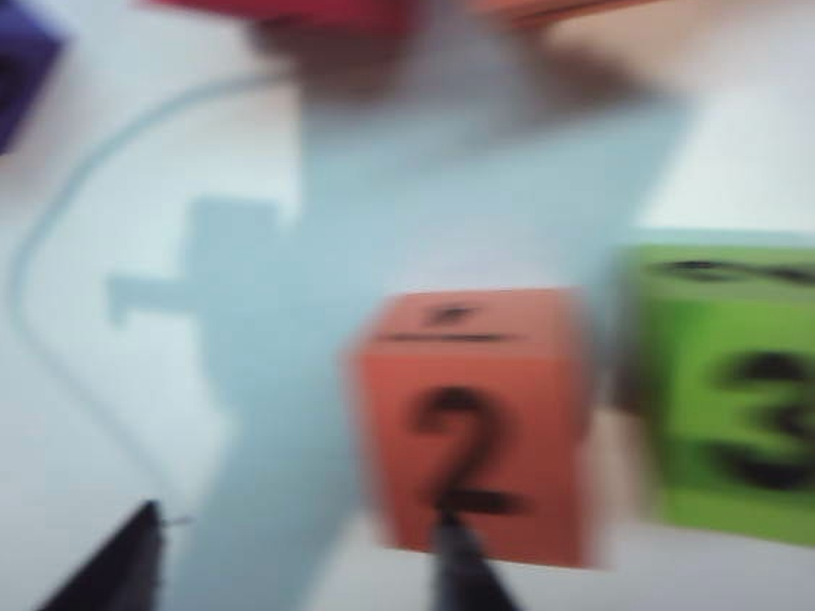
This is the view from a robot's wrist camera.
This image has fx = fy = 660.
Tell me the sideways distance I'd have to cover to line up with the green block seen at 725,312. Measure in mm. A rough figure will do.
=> 78 to the right
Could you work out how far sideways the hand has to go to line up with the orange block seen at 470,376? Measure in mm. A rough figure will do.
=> 32 to the right
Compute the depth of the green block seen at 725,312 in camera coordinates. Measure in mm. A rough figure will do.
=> 127
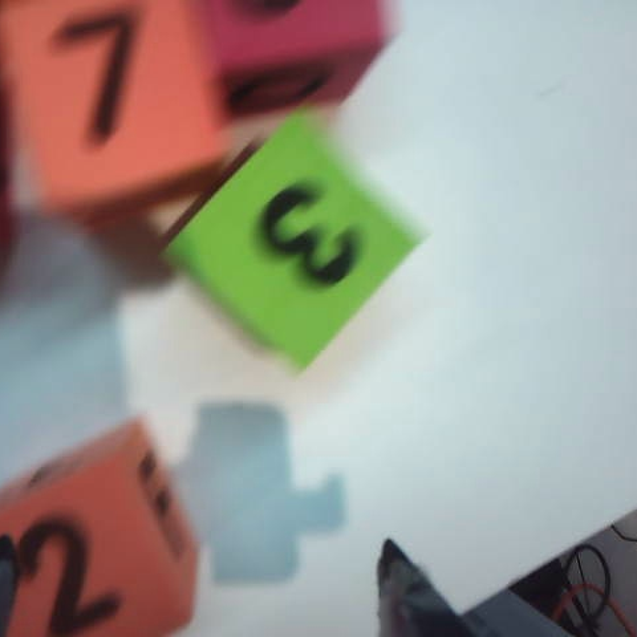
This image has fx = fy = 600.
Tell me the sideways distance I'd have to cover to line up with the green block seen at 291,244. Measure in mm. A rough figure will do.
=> 18 to the right
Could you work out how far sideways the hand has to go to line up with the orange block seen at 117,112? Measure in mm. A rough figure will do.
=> 27 to the left
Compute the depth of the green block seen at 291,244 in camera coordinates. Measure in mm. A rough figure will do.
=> 162
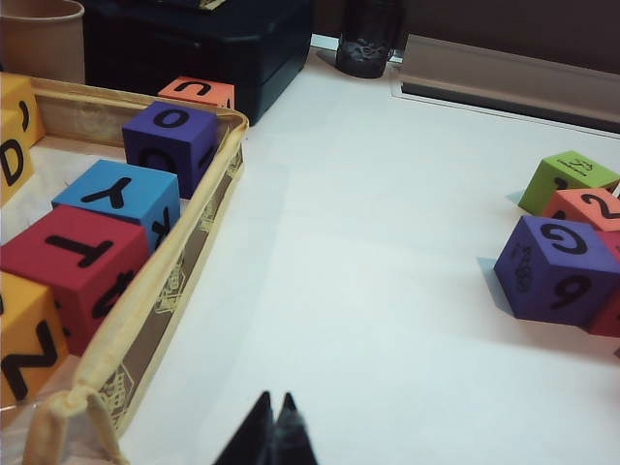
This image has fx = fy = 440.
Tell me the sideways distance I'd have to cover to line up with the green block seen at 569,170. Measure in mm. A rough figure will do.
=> 219 to the right
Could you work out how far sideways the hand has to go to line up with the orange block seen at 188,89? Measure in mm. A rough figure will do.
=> 106 to the left
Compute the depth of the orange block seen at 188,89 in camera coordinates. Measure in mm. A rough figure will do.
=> 380
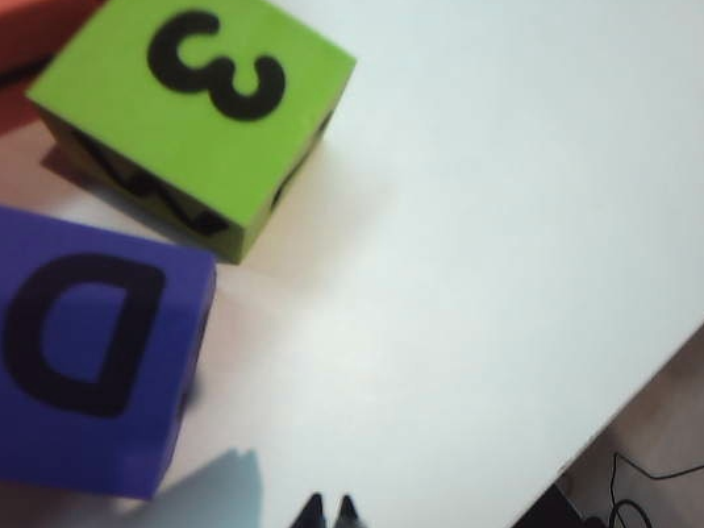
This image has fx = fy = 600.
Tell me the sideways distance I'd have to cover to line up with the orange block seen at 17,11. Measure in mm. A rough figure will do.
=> 68 to the left
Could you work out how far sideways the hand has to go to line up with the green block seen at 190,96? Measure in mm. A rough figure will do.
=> 34 to the left
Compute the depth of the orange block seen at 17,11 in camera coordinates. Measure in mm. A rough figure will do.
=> 123
